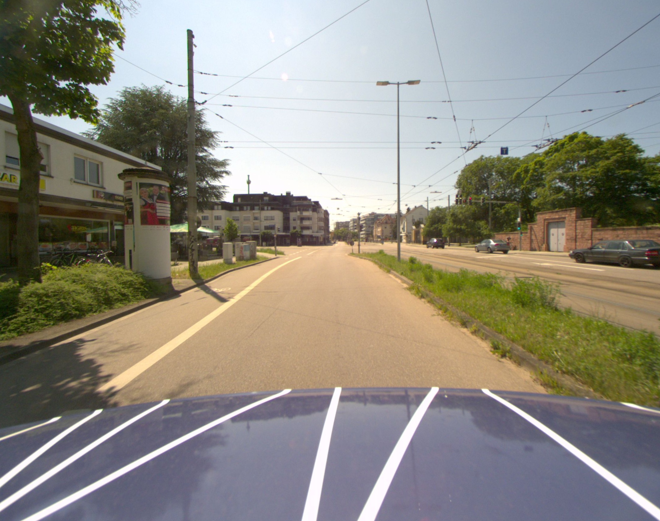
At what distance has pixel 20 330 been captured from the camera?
520 centimetres

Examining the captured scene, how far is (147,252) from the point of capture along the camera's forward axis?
1007cm

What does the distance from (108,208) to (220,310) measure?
44.6ft

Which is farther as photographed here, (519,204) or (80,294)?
(519,204)

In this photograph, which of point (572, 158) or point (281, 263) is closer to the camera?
point (281, 263)

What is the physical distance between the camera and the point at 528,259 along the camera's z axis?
68.3 ft

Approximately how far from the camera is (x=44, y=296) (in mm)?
5944

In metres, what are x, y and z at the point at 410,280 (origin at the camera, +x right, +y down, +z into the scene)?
(2.92, 0.70, 10.39)

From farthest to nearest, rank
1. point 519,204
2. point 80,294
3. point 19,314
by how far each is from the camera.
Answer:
point 519,204 > point 80,294 > point 19,314

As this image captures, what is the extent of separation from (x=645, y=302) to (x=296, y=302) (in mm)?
9119

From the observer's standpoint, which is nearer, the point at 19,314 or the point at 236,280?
the point at 19,314

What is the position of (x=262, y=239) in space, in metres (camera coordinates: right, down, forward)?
(-17.63, -5.68, 75.45)

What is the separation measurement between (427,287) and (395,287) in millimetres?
1544

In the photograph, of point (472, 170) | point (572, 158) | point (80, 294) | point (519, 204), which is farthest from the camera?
point (472, 170)

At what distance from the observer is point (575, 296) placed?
7986 millimetres

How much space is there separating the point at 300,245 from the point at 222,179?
42229 mm

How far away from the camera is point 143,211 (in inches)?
390

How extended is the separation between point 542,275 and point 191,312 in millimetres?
13788

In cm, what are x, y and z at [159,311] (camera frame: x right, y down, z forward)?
(-450, 133, 783)

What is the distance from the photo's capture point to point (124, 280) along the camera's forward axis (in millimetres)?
8180

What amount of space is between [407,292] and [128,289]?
783cm

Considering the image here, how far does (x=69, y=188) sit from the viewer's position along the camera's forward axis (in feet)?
46.9

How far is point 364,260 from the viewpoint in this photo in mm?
22213
